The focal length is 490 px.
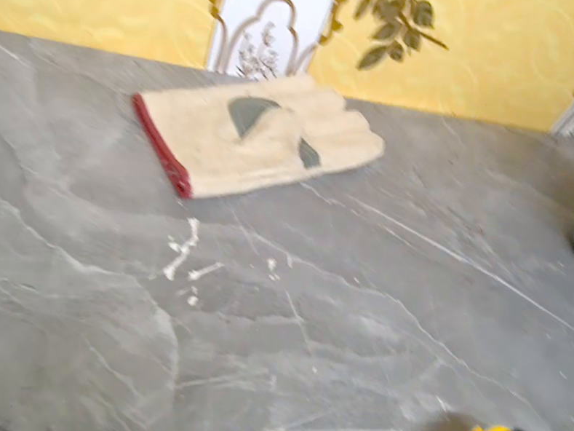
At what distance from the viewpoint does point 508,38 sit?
648mm

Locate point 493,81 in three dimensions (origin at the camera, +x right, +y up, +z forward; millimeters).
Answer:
(284, 176, 695)

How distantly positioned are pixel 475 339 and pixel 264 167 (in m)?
0.222

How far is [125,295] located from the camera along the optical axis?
0.330 meters

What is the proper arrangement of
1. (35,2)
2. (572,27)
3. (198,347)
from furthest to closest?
(572,27)
(35,2)
(198,347)

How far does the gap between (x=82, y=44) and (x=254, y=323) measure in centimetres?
35.3

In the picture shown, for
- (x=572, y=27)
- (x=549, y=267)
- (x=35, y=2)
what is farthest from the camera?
(x=572, y=27)

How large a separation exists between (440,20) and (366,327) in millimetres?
395

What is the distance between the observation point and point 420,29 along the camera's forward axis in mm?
606

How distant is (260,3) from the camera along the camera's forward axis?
20.82 inches

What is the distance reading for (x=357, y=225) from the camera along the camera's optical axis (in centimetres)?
46.4

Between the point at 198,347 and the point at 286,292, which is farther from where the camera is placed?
the point at 286,292

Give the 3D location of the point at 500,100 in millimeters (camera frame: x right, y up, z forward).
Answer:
(304, 157, 722)

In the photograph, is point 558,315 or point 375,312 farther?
point 558,315

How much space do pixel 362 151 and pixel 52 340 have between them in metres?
0.343

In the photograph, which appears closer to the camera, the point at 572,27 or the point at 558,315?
the point at 558,315

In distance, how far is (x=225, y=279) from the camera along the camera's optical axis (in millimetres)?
369

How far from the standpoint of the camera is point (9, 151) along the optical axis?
0.369 metres

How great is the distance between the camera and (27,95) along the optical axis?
1.360 ft

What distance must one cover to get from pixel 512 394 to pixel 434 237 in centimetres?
14.4

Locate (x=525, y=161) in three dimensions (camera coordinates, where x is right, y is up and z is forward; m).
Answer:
(0.310, 0.069, 0.668)

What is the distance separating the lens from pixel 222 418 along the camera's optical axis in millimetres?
304

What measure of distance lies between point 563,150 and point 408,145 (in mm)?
290
